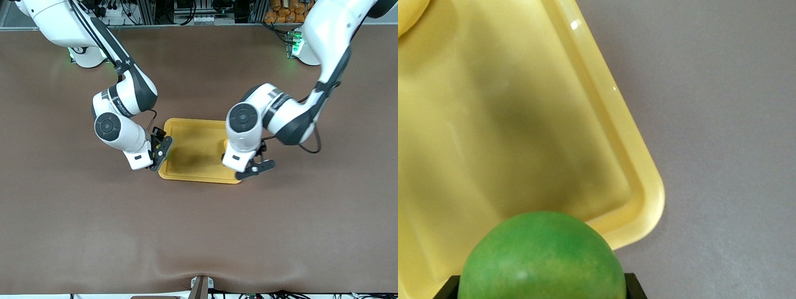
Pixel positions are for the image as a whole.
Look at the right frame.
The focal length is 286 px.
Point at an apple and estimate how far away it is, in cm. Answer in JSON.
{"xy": [543, 286], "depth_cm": 11.0}
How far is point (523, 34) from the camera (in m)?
0.256
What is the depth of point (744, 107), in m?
0.217
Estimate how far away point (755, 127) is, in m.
0.216
